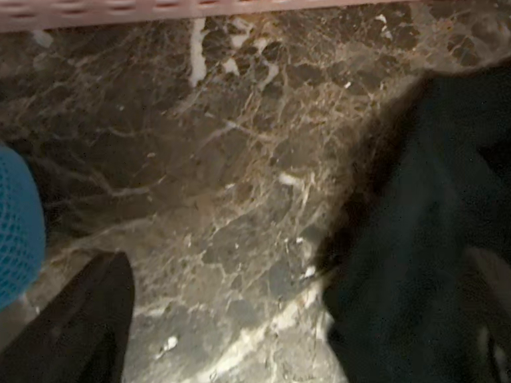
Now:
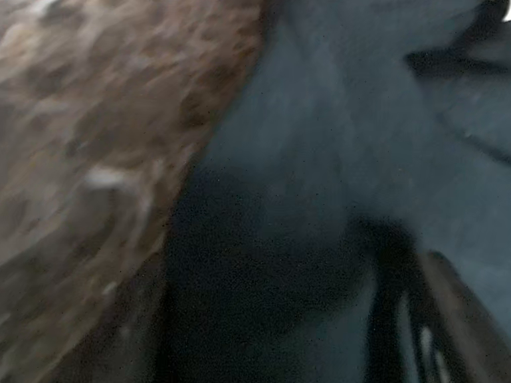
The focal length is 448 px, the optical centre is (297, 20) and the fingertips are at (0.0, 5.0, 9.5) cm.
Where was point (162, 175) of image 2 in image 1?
[314, 183]
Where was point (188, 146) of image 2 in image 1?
[327, 169]
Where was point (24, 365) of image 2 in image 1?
[245, 273]
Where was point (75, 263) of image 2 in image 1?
[271, 223]
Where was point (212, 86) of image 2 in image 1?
[340, 137]
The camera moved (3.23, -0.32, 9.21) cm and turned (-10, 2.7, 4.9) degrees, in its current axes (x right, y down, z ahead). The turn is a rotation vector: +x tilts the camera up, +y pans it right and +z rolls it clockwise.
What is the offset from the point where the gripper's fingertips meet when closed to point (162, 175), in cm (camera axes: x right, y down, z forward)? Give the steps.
Same point in image 1: (314, 183)
Lens distortion: small
Corrected for the turn = (314, 183) rotated by (10, -2.7, -4.9) degrees = (303, 98)
Shift in x = 303 - 162 = 141 px
Pixels from centre = 303 - 297 = 6 px
Depth = (focal length * move right - pixels from centre * move ahead) / shift = (448 * 3.23 - 6 * 9.21) / 141 = (1447.04 - 55.26) / 141 = 1391.78 / 141 = 9.9 cm
Right of the camera ~ -3.0 cm
Down from the camera ~ 3.2 cm
From the fingertips = (right, down, depth) - fingertips = (-3.0, 3.2, 9.9) - (0.0, 5.0, 9.5) = (-3.0, -1.8, 0.4) cm
Would the fingertips close on that exact spot? maybe
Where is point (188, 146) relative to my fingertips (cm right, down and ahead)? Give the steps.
Same point in image 1: (327, 169)
Lens distortion: small
Corrected for the turn = (327, 169) rotated by (10, -2.7, -4.9) degrees = (314, 84)
Shift in x = 314 - 188 = 126 px
Pixels from centre = 314 - 297 = 17 px
Depth = (focal length * move right - pixels from centre * move ahead) / shift = (448 * 3.23 - 17 * 9.21) / 126 = (1447.04 - 156.57) / 126 = 1290.47 / 126 = 10.2 cm
Right of the camera ~ -2.5 cm
Down from the camera ~ 2.7 cm
From the fingertips = (right, down, depth) - fingertips = (-2.5, 2.7, 10.2) - (0.0, 5.0, 9.5) = (-2.5, -2.3, 0.7) cm
Would the fingertips close on that exact spot? no
